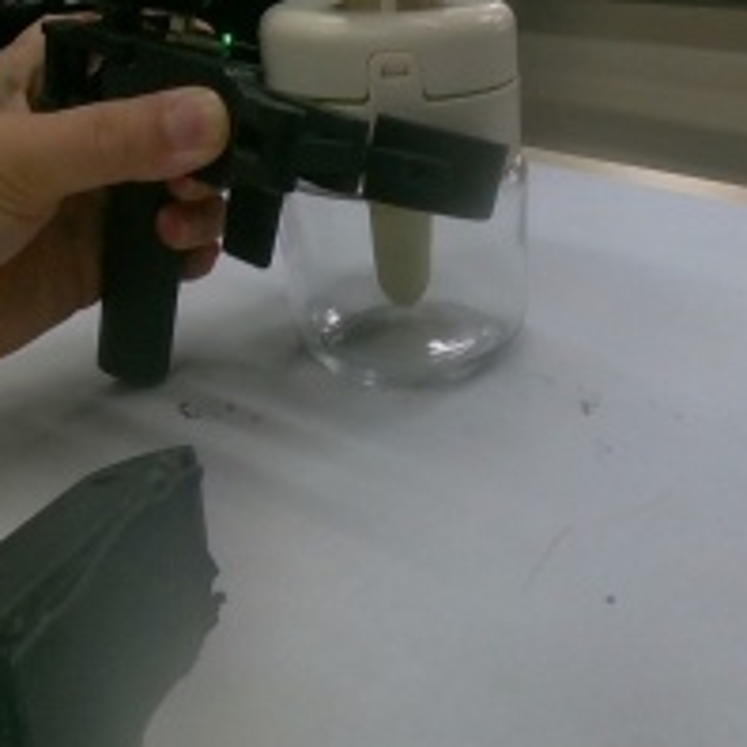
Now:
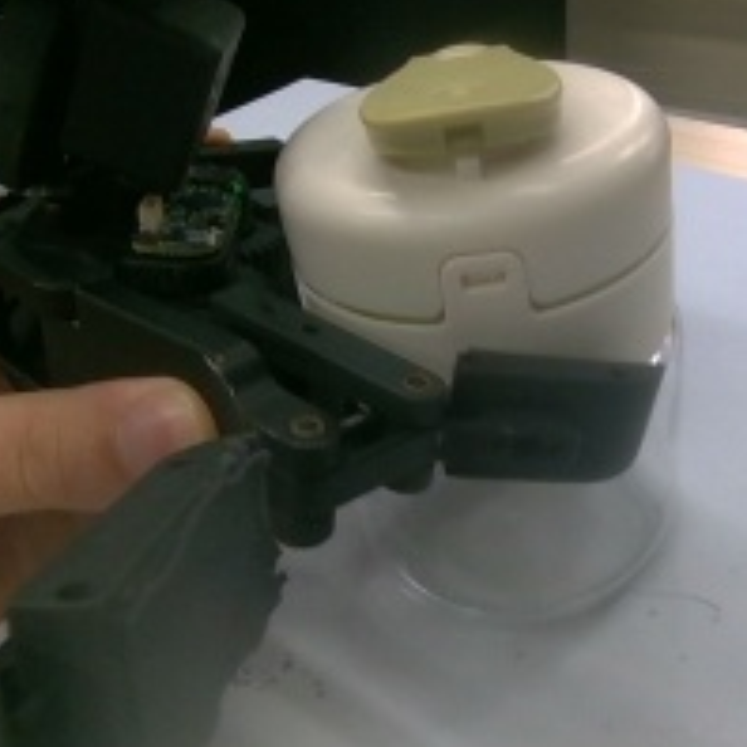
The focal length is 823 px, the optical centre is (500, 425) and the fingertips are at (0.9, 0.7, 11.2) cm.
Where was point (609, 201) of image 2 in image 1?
[476, 39]
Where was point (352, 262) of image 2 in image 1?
[311, 59]
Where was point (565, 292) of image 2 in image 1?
[446, 91]
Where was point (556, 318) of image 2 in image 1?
[439, 108]
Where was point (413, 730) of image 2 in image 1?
[325, 435]
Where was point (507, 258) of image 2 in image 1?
[410, 57]
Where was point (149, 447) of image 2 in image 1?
[186, 123]
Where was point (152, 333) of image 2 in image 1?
[188, 60]
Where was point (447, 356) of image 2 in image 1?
[370, 118]
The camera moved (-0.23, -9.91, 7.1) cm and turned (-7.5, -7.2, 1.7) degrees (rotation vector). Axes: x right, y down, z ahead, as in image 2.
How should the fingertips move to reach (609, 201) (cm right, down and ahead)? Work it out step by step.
Same point in image 1: (476, 39)
Lens distortion: small
With the camera's turn undone = (476, 39) rotated by (7.5, 7.2, -1.7) degrees = (568, -104)
Disparity in y = -104 - 201 = -305 px
Pixels from centre = -104 - 425 = -529 px
Depth = (focal length * move down - pixels from centre * move ahead) / disparity = (823 * (-9.91) - (-529) * 7.1) / (-305) = (-8155.93 - (-3755.9)) / (-305) = -4400.03 / (-305) = 14.4 cm
Right of the camera = (x - centre x) * depth / focal length = (609 - 500) * 14.4 / 823 = 1.9 cm
Down from the camera = (y - centre y) * depth / focal length = (201 - 425) * 14.4 / 823 = -3.9 cm
From the fingertips = (right, down, depth) - fingertips = (1.9, -3.9, 14.4) - (0.9, 0.7, 11.2) = (1.0, -4.6, 3.2) cm
Would the fingertips close on that exact spot? no
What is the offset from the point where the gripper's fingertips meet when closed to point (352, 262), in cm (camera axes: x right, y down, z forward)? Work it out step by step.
Same point in image 1: (311, 59)
Lens distortion: small
With the camera's turn undone = (311, 59) rotated by (7.5, 7.2, -1.7) degrees = (395, -64)
Disparity in y = -64 - 262 = -326 px
Pixels from centre = -64 - 425 = -489 px
Depth = (focal length * move down - pixels from centre * move ahead) / disparity = (823 * (-9.91) - (-489) * 7.1) / (-326) = (-8155.93 - (-3471.9)) / (-326) = -4684.03 / (-326) = 14.4 cm
Right of the camera = (x - centre x) * depth / focal length = (352 - 500) * 14.4 / 823 = -2.6 cm
Down from the camera = (y - centre y) * depth / focal length = (262 - 425) * 14.4 / 823 = -2.9 cm
From the fingertips = (right, down, depth) - fingertips = (-2.6, -2.9, 14.4) - (0.9, 0.7, 11.2) = (-3.5, -3.6, 3.2) cm
Would the fingertips close on that exact spot? no
